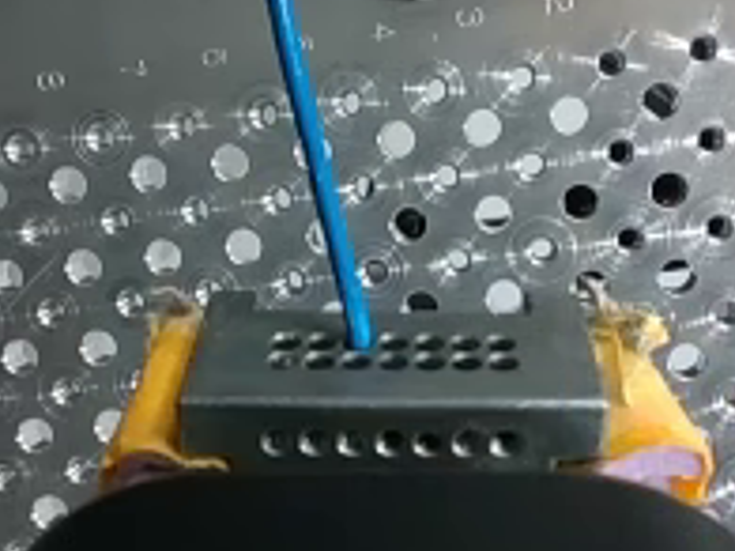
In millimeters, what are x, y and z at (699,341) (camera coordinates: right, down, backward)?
(81, 16, -276)

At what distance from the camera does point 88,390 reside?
284 mm

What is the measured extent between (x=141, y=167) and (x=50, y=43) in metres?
0.036

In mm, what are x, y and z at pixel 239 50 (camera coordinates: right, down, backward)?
(-30, -52, -268)

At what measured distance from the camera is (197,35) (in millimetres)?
269

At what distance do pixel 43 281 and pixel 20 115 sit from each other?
0.132 ft

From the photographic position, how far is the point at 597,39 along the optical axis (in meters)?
0.260

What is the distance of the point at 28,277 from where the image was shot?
0.924ft

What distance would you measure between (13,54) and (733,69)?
17.0 cm

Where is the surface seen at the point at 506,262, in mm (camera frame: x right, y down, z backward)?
(33, -3, -269)

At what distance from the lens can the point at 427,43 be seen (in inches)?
10.34

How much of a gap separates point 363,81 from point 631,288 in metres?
0.081

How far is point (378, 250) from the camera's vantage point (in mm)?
271

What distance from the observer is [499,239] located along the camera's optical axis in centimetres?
26.8

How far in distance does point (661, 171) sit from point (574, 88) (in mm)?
29

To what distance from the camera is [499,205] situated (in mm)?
266

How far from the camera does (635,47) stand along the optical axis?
0.855 ft

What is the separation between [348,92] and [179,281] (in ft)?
0.202
